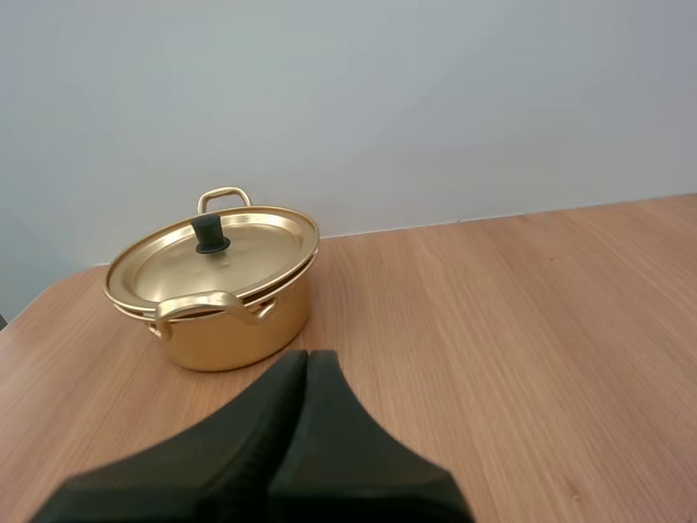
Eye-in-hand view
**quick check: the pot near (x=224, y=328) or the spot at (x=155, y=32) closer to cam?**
pot near (x=224, y=328)

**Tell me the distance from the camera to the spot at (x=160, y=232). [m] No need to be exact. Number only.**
0.37

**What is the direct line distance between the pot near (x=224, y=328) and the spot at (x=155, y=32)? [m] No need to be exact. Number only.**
0.29

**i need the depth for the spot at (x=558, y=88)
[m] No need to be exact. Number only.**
0.43

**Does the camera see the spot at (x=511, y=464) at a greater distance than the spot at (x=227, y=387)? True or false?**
false

